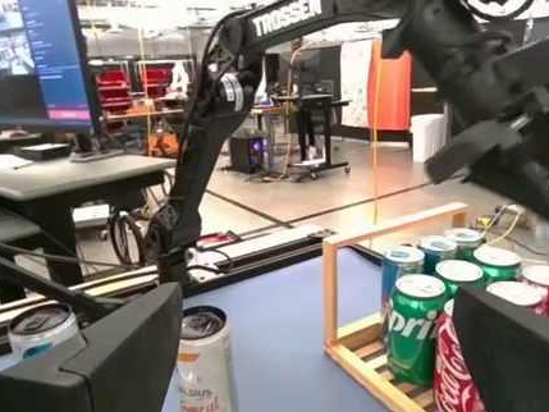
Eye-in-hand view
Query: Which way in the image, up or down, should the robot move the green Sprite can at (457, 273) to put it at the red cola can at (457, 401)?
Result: Down
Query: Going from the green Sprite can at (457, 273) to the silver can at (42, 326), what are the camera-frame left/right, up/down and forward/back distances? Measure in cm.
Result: Left 43 cm / down 4 cm / back 11 cm
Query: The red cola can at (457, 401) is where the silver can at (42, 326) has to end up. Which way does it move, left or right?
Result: Right
